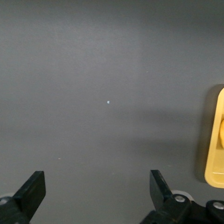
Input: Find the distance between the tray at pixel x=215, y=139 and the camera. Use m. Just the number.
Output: 0.427
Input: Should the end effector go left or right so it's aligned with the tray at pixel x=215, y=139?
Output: right
